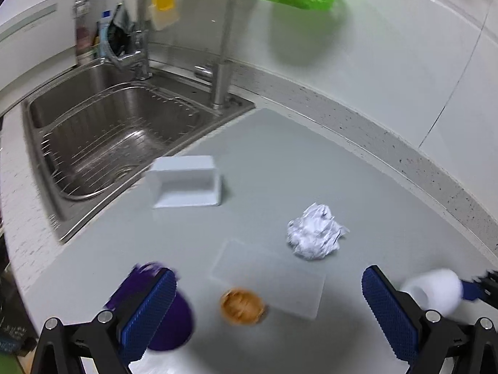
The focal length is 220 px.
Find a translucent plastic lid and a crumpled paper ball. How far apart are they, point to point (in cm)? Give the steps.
Translucent plastic lid: pixel (267, 280), depth: about 20.7 cm
Crumpled paper ball: pixel (316, 236), depth: about 20.0 cm
Gap in the image plane: about 6.3 cm
Depth gap = 20.7 - 20.0 = 0.7 cm
Total distance = sqrt(gap in the image plane^2 + depth gap^2) = sqrt(6.3^2 + 0.7^2) = 6.3 cm
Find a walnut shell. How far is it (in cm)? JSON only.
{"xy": [243, 306], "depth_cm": 18.0}
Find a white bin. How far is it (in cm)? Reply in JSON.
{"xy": [187, 182], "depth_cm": 23.0}
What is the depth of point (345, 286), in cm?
21.9
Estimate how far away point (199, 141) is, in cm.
31.4
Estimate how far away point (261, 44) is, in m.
0.365
